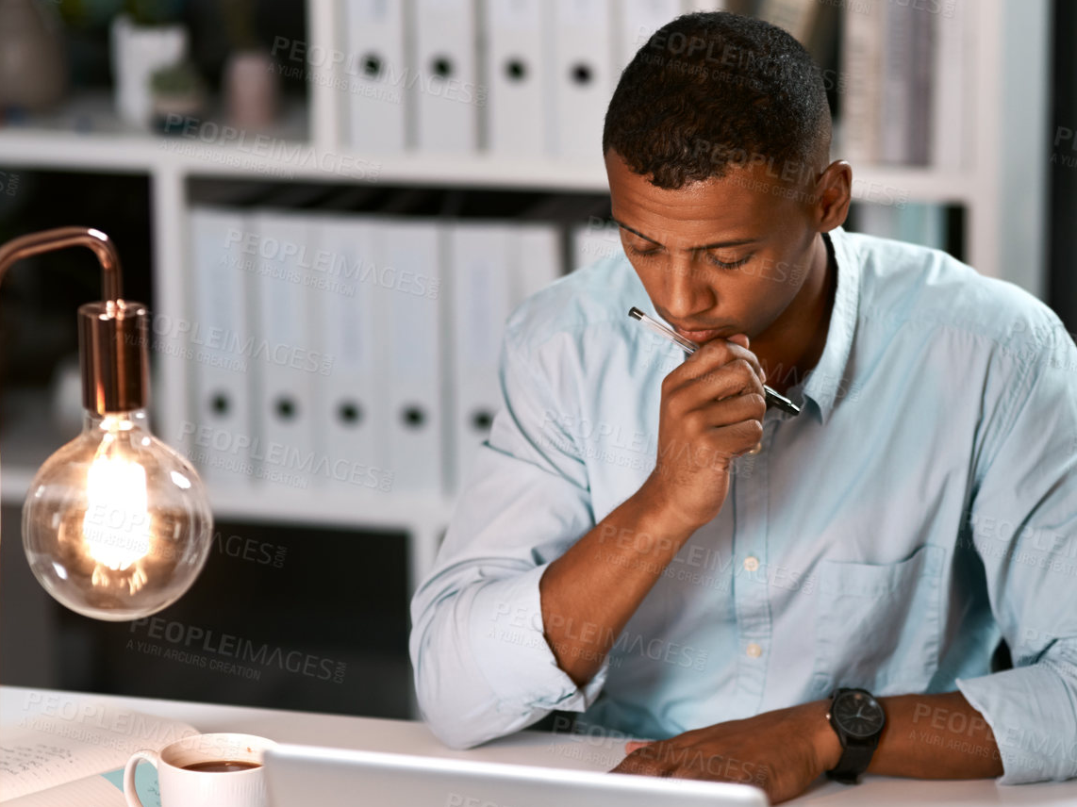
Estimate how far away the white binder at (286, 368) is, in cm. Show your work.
Edge pixels: (283, 214), (288, 487)
Real span: about 38.3 cm
Span in pixels = sqrt((288 - 283)^2 + (487 - 214)^2) = 273 px
Focal length: about 1660 px
Depth = focal length * real span / span in pixels = 1660 * 38.3 / 273 = 232.9 cm
